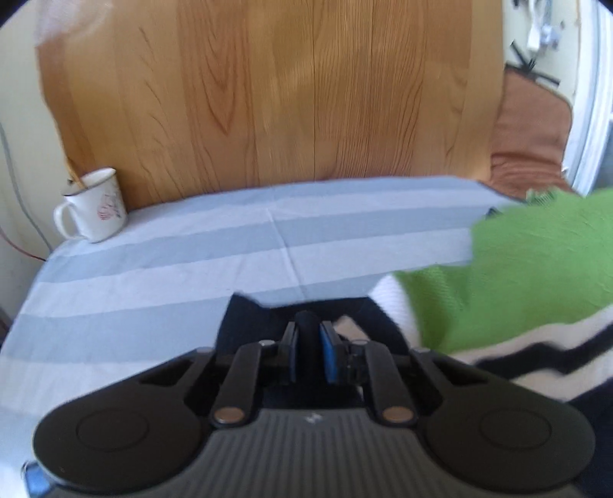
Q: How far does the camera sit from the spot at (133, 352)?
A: 19.6 cm
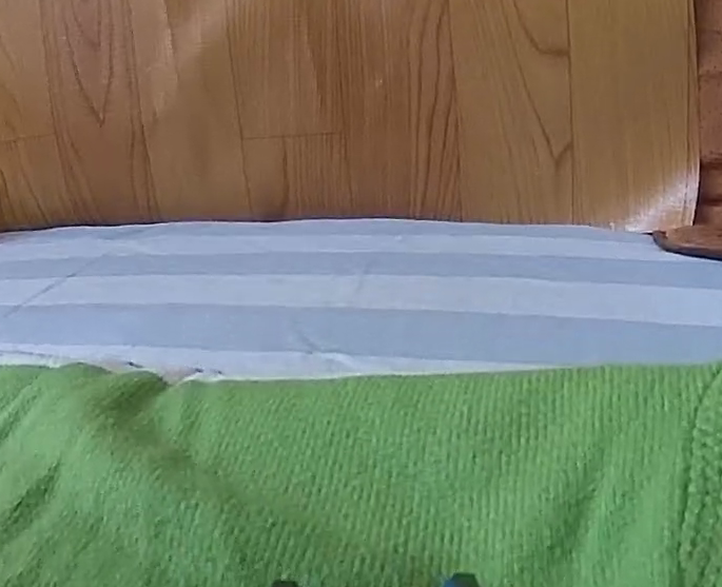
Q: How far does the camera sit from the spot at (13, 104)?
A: 66.1 cm
